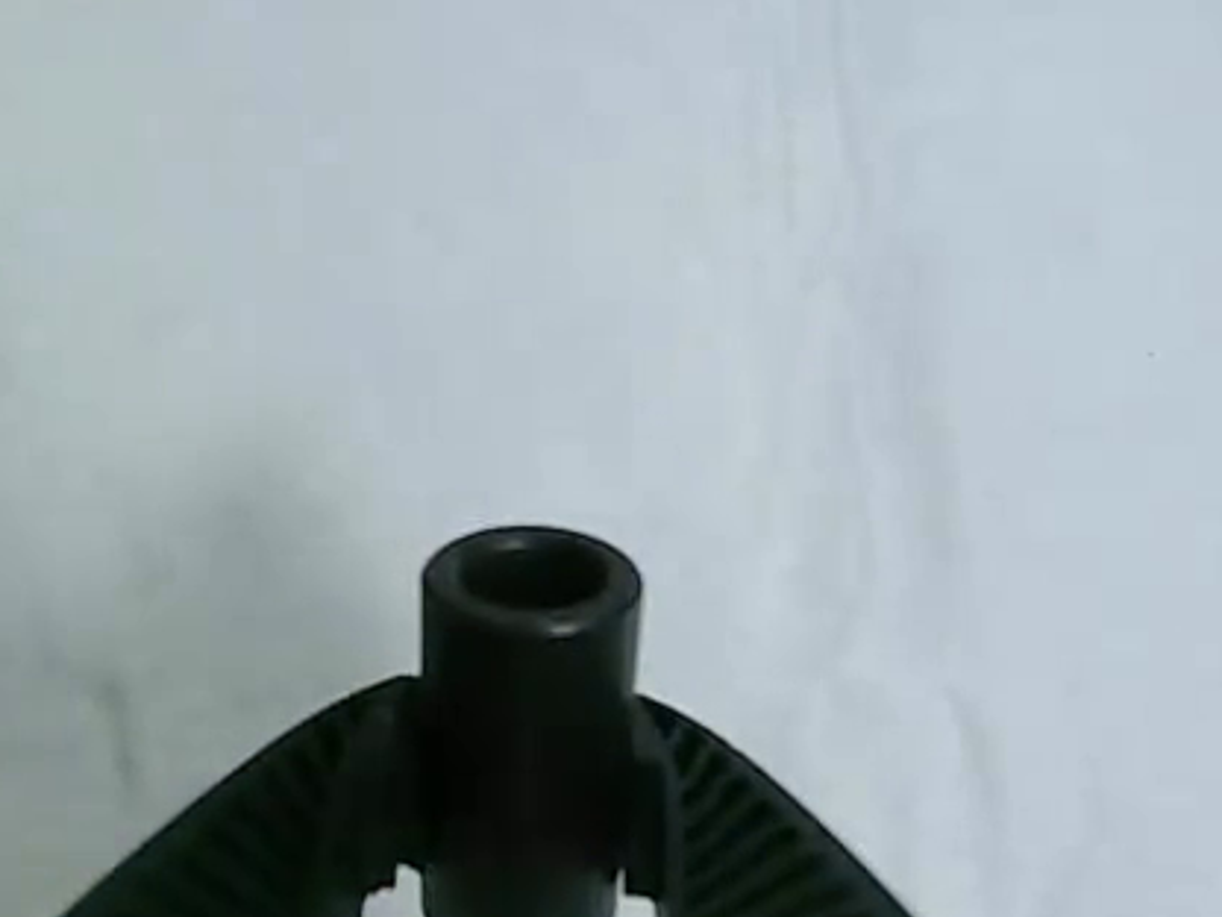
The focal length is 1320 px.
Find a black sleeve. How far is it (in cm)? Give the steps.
Location: (527, 715)
Opposite edges: (415, 746), (653, 746)
Size in the image = 653 − 415 = 238 px
Actual size ≈ 2.3 cm
Distance from the camera = focal length × actual size / size in the image = 1320 × 2.3 / 238 = 12.8 cm
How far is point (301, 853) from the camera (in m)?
0.105
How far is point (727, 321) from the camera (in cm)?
18.1
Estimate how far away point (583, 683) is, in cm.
11.8
